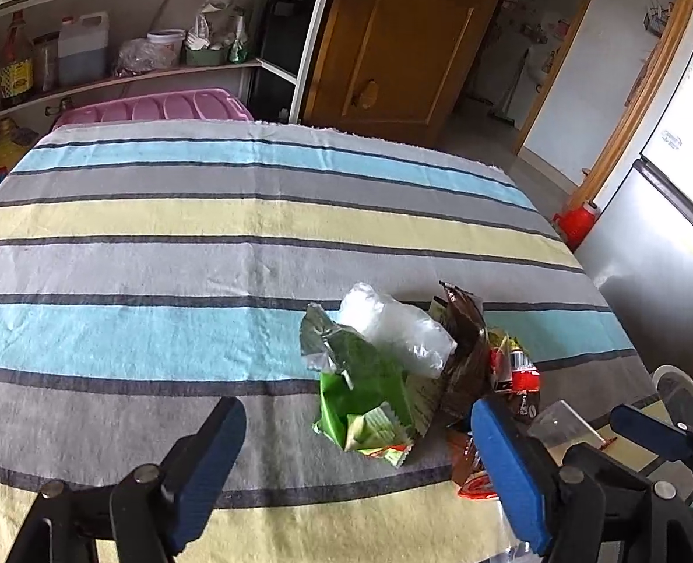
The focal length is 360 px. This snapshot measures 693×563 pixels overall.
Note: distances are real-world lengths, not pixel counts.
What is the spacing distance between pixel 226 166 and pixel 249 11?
44.16 inches

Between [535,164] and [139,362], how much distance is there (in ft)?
9.045

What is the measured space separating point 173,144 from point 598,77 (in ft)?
8.408

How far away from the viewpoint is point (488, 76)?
279.3 centimetres

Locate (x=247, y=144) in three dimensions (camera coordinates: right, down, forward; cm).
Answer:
(-9.5, -13.2, 31.8)

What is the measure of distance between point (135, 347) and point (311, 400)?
91 mm

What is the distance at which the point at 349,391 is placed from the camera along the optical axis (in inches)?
4.31

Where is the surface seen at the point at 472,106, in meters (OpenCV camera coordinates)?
(1.118, -1.590, 2.817)

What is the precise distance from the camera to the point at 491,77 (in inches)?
111.14

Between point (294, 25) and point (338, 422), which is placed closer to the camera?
point (338, 422)

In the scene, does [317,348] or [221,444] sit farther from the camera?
[317,348]

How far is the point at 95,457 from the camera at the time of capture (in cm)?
11.0

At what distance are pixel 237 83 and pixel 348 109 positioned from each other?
417 millimetres

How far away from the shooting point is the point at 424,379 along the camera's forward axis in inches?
6.29

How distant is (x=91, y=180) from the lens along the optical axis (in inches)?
9.13

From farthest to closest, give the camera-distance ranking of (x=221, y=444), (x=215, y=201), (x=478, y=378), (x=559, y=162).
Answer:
(x=559, y=162) → (x=215, y=201) → (x=478, y=378) → (x=221, y=444)

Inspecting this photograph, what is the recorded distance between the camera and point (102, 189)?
0.744 ft

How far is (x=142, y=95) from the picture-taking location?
0.886 metres

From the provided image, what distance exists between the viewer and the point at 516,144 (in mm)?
2359

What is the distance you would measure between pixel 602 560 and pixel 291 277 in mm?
254

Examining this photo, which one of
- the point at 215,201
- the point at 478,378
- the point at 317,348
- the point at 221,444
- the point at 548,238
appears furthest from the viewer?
the point at 548,238

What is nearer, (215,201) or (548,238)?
(215,201)

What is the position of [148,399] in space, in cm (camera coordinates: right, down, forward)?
(-8.8, 5.1, 13.6)
